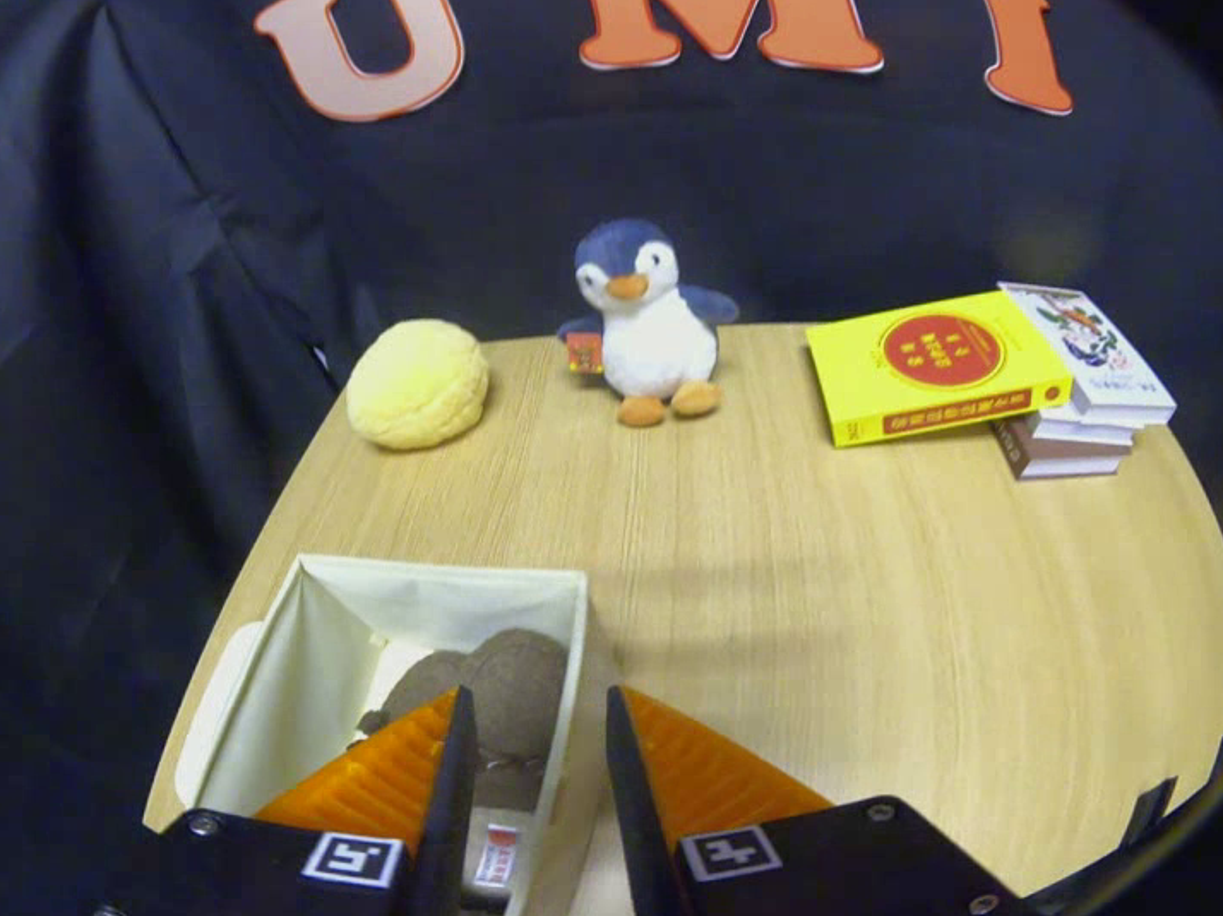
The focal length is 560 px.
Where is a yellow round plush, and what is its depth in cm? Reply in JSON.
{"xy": [418, 382], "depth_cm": 56.0}
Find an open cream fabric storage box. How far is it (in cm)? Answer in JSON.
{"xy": [328, 636], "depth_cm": 36.2}
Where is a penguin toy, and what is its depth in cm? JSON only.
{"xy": [644, 327], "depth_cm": 50.8}
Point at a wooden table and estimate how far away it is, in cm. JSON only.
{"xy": [876, 636], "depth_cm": 35.4}
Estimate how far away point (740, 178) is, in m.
0.583
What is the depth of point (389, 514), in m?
0.563
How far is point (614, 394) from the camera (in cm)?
59.6
